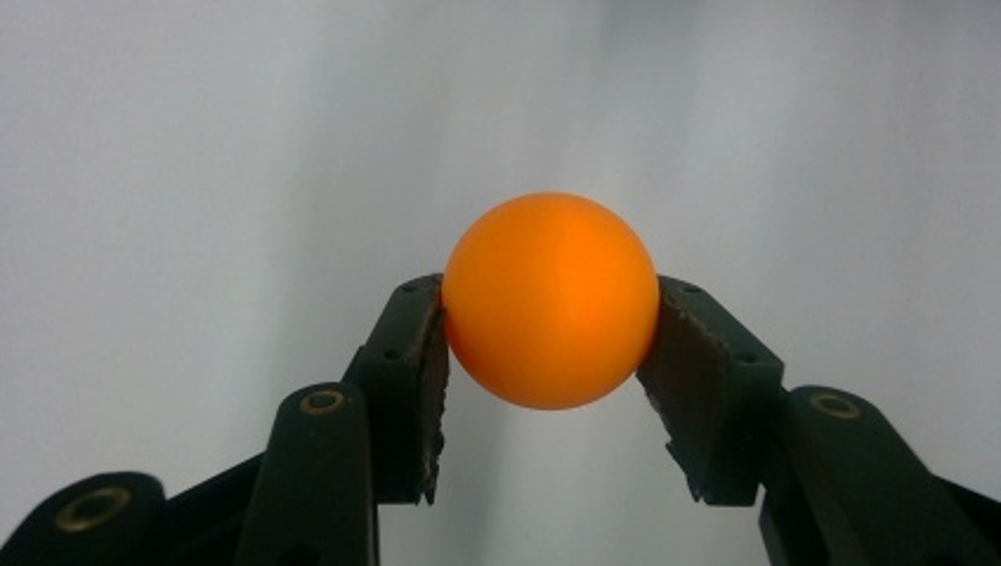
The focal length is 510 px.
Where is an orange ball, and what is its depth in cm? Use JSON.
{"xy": [551, 291], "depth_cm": 7.4}
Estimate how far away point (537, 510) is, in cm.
20.6
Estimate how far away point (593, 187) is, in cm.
21.4
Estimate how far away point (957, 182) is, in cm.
19.5
